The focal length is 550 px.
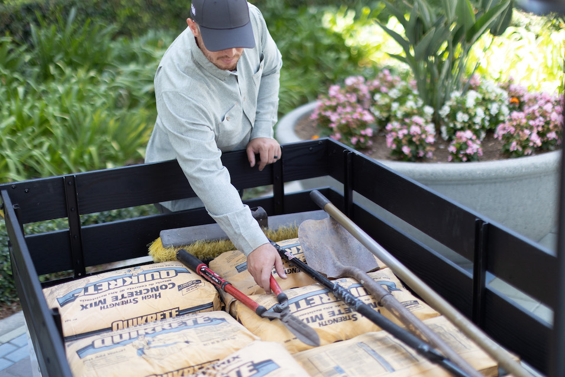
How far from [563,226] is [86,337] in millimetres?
1548

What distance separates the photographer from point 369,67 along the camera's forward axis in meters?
6.87

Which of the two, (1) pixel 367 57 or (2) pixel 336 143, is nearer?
(2) pixel 336 143

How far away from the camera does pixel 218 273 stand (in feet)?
7.23

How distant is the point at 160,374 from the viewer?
5.25ft

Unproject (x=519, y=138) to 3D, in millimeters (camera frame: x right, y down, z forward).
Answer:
(1552, -325, 3639)

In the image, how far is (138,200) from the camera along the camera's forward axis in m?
2.40

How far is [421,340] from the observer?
1567 mm

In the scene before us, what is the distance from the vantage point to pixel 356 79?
4.66m

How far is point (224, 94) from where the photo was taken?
2214 millimetres

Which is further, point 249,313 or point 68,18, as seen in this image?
point 68,18

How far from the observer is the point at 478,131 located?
384 centimetres

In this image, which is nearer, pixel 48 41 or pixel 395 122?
pixel 395 122

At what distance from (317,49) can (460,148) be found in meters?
3.83

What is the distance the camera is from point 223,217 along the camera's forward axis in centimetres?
201

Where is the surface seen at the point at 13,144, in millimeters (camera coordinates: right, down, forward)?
(-2057, -340, 4233)

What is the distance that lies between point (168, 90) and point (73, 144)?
2.69 metres

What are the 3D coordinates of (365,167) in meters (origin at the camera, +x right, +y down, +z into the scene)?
(0.37, -0.09, 2.46)

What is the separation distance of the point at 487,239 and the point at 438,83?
7.88ft

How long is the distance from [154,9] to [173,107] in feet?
20.6

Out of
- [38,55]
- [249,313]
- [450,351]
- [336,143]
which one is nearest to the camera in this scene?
[450,351]

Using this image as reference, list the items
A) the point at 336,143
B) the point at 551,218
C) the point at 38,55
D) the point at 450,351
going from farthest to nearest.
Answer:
the point at 38,55, the point at 551,218, the point at 336,143, the point at 450,351

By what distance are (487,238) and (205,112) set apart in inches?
43.0
